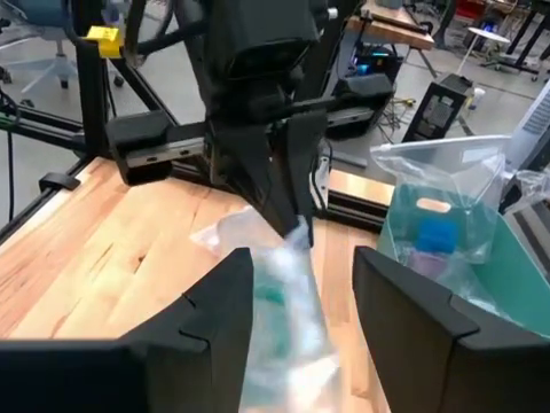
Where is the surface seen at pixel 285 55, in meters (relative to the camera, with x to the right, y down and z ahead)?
(0.006, -0.086, 0.210)

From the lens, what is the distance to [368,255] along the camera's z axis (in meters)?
0.10

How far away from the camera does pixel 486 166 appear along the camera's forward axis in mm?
588

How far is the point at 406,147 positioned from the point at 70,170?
0.57 metres

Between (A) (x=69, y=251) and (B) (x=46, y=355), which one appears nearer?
(B) (x=46, y=355)

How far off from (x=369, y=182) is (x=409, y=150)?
239 millimetres

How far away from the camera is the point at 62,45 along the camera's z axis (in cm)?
223.0

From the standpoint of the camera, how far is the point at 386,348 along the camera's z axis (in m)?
0.08

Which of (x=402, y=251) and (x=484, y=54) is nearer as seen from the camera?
(x=402, y=251)

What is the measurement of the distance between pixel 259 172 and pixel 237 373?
0.497 ft

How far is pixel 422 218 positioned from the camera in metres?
0.61

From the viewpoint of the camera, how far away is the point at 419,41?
1814mm

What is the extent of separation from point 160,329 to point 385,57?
9.393ft

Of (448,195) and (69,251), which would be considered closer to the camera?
(69,251)

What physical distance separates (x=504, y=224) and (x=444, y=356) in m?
0.64

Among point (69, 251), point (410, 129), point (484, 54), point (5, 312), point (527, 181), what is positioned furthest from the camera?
point (484, 54)

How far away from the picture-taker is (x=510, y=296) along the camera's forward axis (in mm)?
546

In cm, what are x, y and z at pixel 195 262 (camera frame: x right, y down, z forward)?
(-12.0, 8.3, 55.4)

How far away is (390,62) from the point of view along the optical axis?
2.64 m

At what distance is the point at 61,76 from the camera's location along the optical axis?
2.27 meters

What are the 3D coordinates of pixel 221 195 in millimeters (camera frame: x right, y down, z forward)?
(-99, -20, 690)

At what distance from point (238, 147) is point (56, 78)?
257.6 cm

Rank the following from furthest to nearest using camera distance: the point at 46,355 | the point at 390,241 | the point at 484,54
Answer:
the point at 484,54 → the point at 390,241 → the point at 46,355
